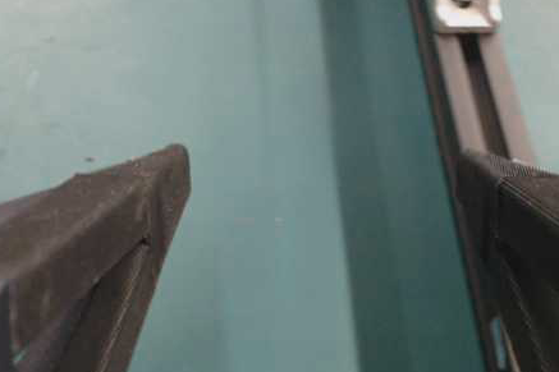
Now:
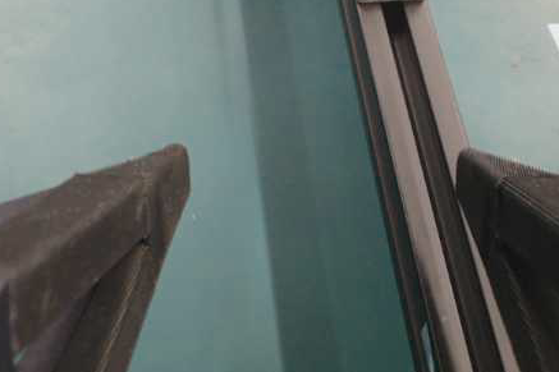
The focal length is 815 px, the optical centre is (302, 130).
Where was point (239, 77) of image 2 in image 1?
[320, 96]
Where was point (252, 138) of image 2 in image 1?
[332, 152]
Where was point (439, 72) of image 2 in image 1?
[509, 98]
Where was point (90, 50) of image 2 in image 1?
[185, 66]
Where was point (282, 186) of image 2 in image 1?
[358, 196]
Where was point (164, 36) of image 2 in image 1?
[251, 56]
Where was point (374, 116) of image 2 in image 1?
[448, 136]
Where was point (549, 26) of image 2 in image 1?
out of view
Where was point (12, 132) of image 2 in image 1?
[117, 136]
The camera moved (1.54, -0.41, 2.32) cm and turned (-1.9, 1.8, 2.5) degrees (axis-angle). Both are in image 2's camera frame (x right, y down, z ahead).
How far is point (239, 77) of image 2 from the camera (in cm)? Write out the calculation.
In image 1: (320, 96)
Lens distortion: small
With the camera's turn undone = (320, 96) rotated by (1.9, -1.8, -2.5) degrees = (292, 69)
Disparity in x = 292 - 239 = 53 px
Pixels from centre = 292 - 302 = -10 px
Depth = (focal length * move right - pixels from centre * move ahead) / disparity = (815 * 1.54 - (-10) * 2.32) / 53 = (1255.1 - (-23.2)) / 53 = 1278.3 / 53 = 24.1 cm
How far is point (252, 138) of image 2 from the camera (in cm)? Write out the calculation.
In image 1: (332, 152)
Lens distortion: small
With the camera's turn undone = (332, 152) rotated by (1.9, -1.8, -2.5) degrees = (307, 124)
Disparity in x = 307 - 252 = 55 px
Pixels from centre = 307 - 302 = 5 px
Depth = (focal length * move right - pixels from centre * move ahead) / disparity = (815 * 1.54 - 5 * 2.32) / 55 = (1255.1 - 11.6) / 55 = 1243.5 / 55 = 22.6 cm
